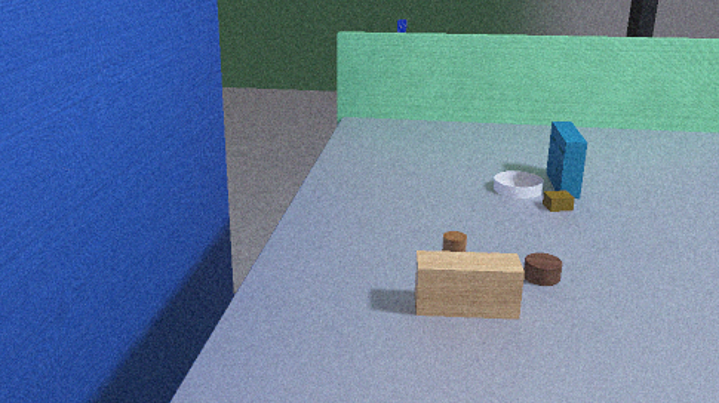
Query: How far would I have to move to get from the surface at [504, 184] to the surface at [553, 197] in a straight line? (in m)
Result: About 0.079 metres.
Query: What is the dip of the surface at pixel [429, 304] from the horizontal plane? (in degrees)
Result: About 90 deg.
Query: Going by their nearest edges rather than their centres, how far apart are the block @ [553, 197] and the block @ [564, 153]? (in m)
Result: About 0.018 metres.
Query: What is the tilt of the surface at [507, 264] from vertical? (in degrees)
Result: About 89 deg.
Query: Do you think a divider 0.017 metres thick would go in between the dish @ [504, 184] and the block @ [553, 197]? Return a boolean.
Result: True
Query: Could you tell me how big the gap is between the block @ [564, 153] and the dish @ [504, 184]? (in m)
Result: About 0.019 metres.
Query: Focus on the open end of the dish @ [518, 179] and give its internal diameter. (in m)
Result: About 0.067 metres.
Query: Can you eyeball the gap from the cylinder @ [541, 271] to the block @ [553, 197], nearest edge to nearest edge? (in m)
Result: About 0.182 metres.
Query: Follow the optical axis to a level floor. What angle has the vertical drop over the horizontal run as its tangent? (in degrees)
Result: About 22 deg.
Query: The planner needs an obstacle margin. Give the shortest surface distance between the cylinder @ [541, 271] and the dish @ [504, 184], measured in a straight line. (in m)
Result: About 0.225 metres.
